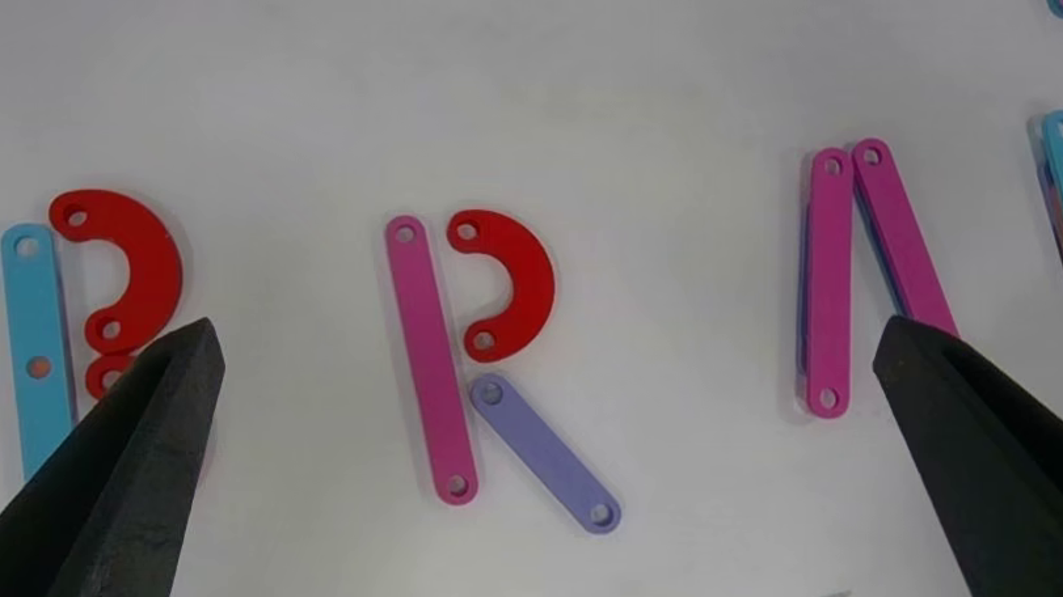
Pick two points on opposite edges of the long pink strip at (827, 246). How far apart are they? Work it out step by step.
True size ≈ 13.0 cm
Edges: (826, 417), (829, 149)
Size in the image = √((829 − 826)² + (417 − 149)²) = 268 px
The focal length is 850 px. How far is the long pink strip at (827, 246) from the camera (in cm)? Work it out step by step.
Distance from the camera = focal length × true size / size in the image = 850 × 13.0 / 268 = 41.2 cm
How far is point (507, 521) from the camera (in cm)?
36.7
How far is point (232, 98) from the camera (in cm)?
37.9
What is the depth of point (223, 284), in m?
0.365
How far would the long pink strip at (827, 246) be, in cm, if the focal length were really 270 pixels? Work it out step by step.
Distance from the camera = focal length × true size / size in the image = 270 × 13.0 / 268 = 13.1 cm
